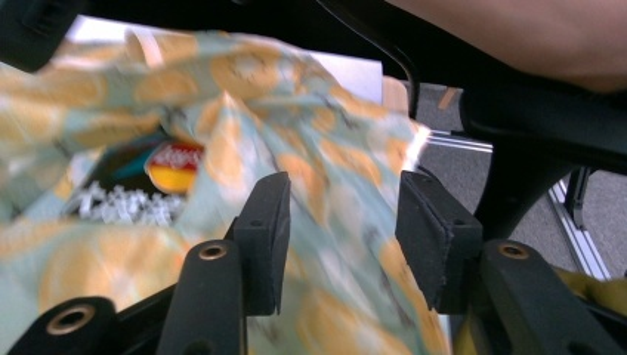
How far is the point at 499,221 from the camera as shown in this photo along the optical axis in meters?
0.465

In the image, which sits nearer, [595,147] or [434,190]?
[434,190]

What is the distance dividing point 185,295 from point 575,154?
401 mm

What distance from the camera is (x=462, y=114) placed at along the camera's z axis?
0.352m

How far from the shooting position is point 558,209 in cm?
117.2

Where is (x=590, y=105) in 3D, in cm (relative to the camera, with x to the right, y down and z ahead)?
(30.6, -8.0, 35.2)

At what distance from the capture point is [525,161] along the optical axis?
37.4 cm

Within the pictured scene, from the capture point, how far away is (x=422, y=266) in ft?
0.288

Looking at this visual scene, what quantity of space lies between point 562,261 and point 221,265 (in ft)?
4.407

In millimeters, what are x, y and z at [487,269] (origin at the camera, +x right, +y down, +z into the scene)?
(36, 19, 67)

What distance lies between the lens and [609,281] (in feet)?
0.992

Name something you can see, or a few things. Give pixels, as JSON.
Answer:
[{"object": "bag", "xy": [222, 148]}]

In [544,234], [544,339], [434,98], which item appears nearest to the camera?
[544,339]

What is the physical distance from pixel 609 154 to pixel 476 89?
0.469 ft

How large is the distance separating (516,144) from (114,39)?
1.537 feet

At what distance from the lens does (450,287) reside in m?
0.077

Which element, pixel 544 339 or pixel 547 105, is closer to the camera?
pixel 544 339

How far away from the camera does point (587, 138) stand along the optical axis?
322 millimetres
